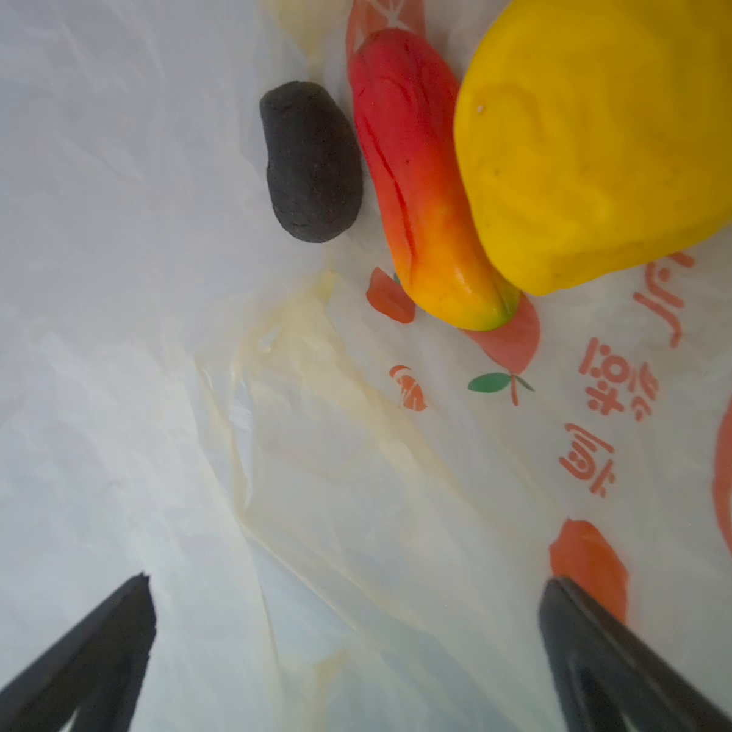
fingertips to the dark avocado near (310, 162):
0.203 m
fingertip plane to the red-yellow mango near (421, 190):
0.118 m
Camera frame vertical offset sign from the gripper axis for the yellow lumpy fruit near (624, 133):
Up
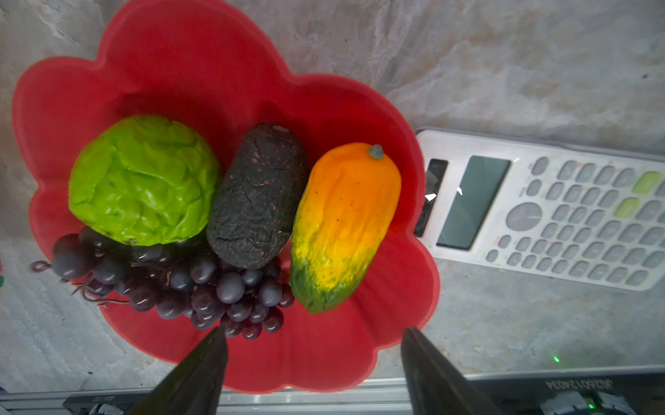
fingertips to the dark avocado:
0.067 m
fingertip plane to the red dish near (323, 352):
0.057 m
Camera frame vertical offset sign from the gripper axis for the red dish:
Down
